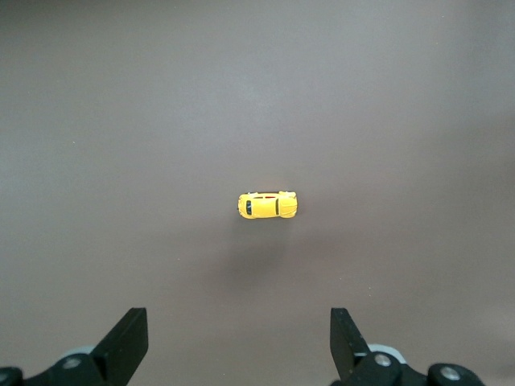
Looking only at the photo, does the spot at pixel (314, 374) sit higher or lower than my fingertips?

Lower

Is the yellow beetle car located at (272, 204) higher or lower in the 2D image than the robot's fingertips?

Higher

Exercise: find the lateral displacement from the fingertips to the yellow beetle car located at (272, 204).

Right by 0.03 m

